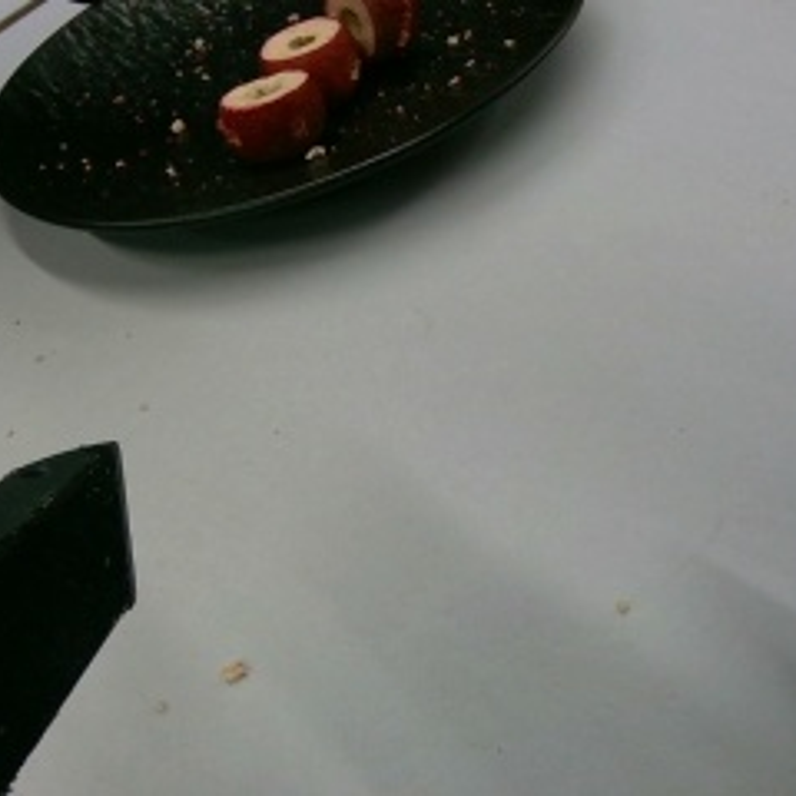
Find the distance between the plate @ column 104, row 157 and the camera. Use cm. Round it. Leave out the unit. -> 23
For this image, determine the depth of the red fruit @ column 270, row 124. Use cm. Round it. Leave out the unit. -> 20
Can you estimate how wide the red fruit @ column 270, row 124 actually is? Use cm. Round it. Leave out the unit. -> 3
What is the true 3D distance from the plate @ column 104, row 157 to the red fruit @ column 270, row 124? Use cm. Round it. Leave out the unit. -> 7
